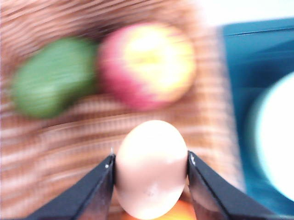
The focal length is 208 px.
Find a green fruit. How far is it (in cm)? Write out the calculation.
Pixel: (51, 82)
Endpoints: (13, 104), (96, 52)
Size in the image = √((96 - 13)² + (104 - 52)²) = 98 px
Physical size ≈ 7.8 cm
Distance from the camera = focal length × physical size / size in the image = 208 × 7.8 / 98 = 16.6 cm
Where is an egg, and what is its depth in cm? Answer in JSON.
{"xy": [151, 170], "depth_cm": 10.2}
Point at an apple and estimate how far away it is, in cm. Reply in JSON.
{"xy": [147, 66], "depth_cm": 15.5}
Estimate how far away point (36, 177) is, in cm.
19.5
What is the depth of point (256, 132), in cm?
19.8
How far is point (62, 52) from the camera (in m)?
0.161
